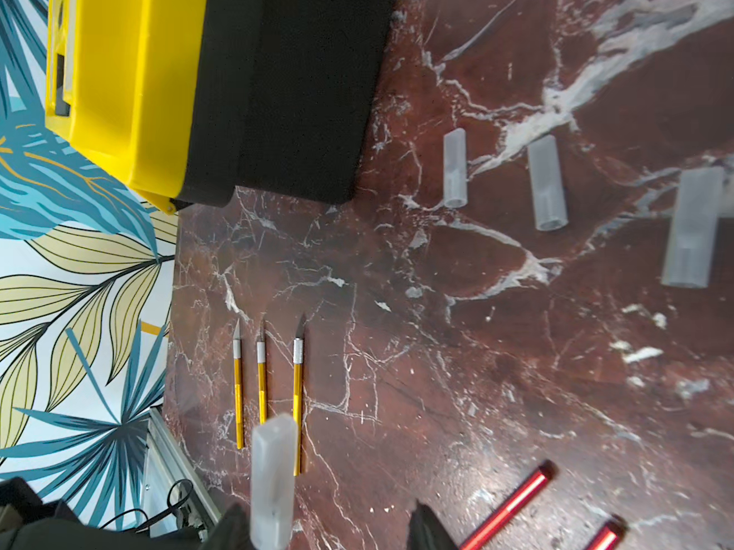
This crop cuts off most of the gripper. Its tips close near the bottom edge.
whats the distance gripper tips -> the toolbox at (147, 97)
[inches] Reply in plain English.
The Euclidean distance from the gripper fingertips to the toolbox at (147, 97) is 7.3 inches.
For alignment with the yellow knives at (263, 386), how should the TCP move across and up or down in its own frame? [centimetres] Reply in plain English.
In the gripper's frame, pointing the fingers straight at the yellow knives at (263, 386) calls for a shift of 6.5 centimetres to the left and 14.9 centimetres down.
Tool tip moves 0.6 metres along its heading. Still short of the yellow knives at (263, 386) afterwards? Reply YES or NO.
NO
